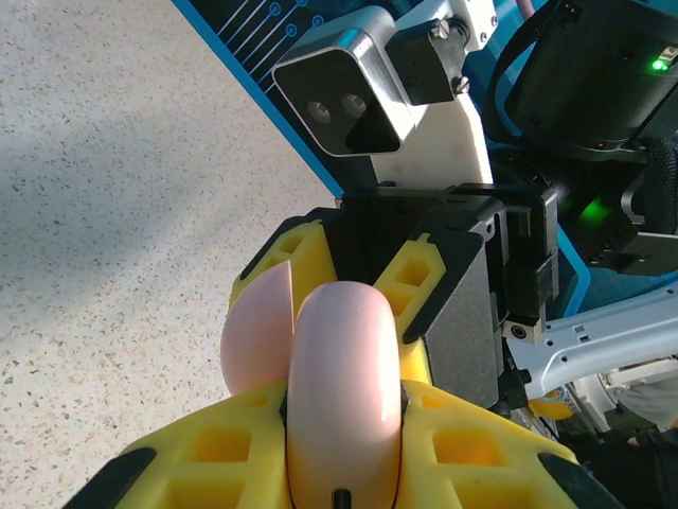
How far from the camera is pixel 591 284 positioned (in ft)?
2.289

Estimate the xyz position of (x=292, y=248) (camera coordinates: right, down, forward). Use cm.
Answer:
(-1.8, -0.2, 16.5)

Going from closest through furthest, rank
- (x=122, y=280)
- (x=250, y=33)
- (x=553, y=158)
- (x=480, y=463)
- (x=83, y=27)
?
(x=480, y=463) < (x=553, y=158) < (x=122, y=280) < (x=83, y=27) < (x=250, y=33)

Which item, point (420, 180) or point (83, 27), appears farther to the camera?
point (83, 27)

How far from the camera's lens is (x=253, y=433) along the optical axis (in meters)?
0.067

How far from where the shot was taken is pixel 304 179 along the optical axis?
0.599 m

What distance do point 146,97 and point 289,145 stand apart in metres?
0.234

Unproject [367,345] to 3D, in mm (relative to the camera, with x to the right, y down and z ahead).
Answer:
(5, 15, 69)

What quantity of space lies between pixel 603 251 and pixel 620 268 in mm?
17

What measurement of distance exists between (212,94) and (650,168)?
1.581 feet

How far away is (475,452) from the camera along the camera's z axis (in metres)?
0.068

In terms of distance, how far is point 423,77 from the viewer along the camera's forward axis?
13.0 cm

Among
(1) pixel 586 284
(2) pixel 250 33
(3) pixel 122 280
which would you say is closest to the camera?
(3) pixel 122 280

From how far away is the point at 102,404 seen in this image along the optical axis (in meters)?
0.245

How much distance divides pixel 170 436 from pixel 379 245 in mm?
122

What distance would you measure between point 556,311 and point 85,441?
73.1cm

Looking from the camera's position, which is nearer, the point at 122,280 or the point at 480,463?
the point at 480,463

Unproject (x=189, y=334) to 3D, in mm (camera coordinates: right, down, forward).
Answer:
(-115, 62, 317)

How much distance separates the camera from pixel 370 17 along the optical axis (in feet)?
0.408

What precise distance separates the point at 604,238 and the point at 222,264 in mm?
301

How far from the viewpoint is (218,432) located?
69 mm

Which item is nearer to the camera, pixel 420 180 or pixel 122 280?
pixel 420 180

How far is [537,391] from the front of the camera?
0.392m
